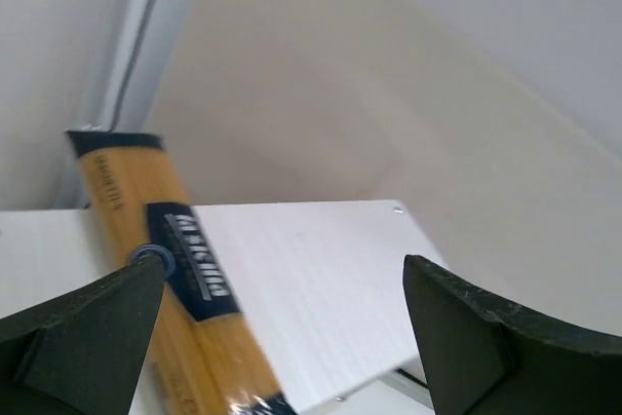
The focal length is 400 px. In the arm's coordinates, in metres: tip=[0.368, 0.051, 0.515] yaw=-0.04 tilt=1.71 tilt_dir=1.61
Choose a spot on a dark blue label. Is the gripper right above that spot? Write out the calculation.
Dark blue label: pixel (198, 280)
Where the gripper would land: (171, 397)
Offset right in the picture ≈ -0.003 m
Offset up in the picture ≈ 0.072 m
Picture right, in the arm's axes = (cos(yaw), sin(yaw)) = (cos(-0.04), sin(-0.04)) = (0.999, -0.040)
Picture up, in the arm's axes = (-sin(yaw), cos(yaw)) = (0.040, 0.999)
Move = offset right × picture right + offset up × picture up = -0.003 × (0.999, -0.040) + 0.072 × (0.040, 0.999) = (0.000, 0.072) m
Goal = tip + move = (0.368, 0.051) + (0.000, 0.072) = (0.368, 0.123) m
Length of the move = √(0.000² + 0.072²) = 0.072 m
Lined up (within 0.02 m)? 0.072 ≥ 0.02, so no
